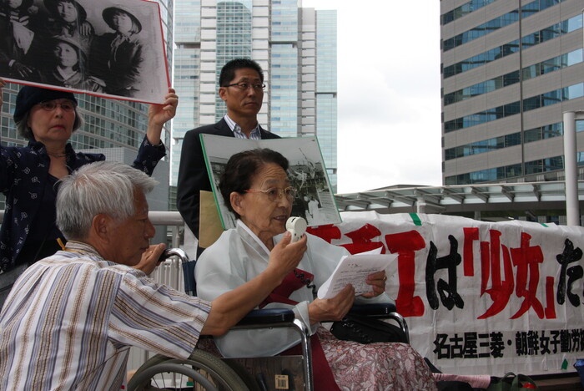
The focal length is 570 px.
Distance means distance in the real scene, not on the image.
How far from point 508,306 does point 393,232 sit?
1.14 metres

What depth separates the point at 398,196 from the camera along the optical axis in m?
15.5

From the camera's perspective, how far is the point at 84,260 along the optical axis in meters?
1.47

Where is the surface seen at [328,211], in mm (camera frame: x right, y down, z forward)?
(156, 70, 2455)

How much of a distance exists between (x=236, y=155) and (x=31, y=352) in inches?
43.7

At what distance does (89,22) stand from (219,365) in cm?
142

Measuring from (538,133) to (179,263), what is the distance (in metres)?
50.2

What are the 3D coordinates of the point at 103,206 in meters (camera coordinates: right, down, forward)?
(-0.50, 0.03, 1.53)

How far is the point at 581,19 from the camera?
144 feet

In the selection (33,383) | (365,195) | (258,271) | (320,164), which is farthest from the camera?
(365,195)

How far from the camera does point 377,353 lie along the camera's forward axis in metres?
1.76

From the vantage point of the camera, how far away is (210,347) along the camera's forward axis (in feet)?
6.12

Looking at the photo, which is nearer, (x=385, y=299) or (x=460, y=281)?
(x=385, y=299)

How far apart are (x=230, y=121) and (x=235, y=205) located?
0.64 meters

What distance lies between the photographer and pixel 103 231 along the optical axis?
1.54 metres

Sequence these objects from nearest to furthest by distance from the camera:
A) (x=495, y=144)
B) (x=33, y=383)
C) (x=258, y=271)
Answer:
(x=33, y=383)
(x=258, y=271)
(x=495, y=144)

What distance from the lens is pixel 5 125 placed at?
85.1 feet

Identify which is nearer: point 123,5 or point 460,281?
point 123,5

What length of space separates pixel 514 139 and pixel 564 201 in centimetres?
3674

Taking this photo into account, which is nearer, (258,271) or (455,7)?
(258,271)

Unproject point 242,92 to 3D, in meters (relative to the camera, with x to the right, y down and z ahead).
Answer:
(-0.23, -0.49, 2.71)

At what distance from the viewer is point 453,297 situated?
4.32 meters

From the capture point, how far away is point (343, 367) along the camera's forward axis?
71.2 inches
